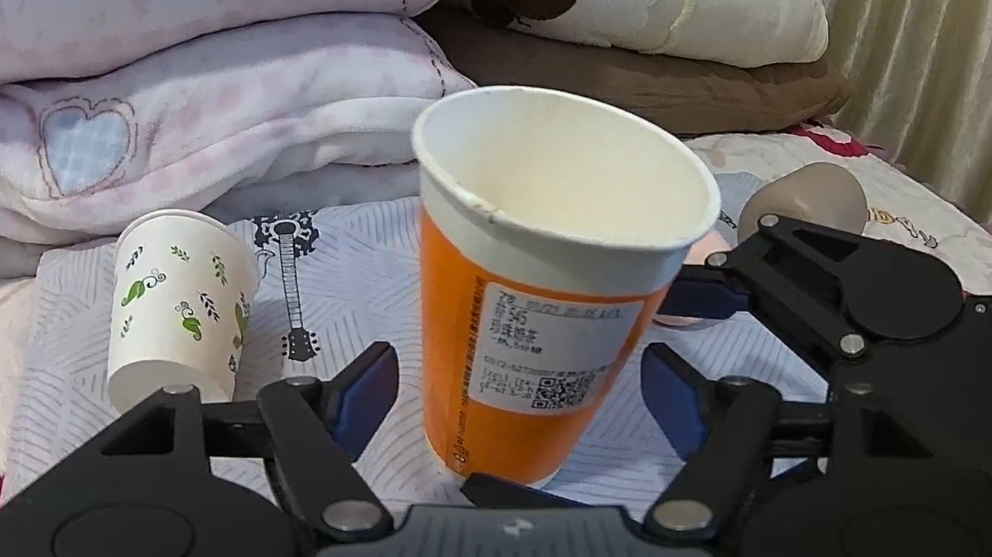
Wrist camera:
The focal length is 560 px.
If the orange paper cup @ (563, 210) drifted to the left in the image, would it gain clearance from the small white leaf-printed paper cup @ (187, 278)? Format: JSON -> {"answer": "no"}
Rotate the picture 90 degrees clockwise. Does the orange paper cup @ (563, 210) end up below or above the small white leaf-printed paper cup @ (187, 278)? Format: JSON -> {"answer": "below"}
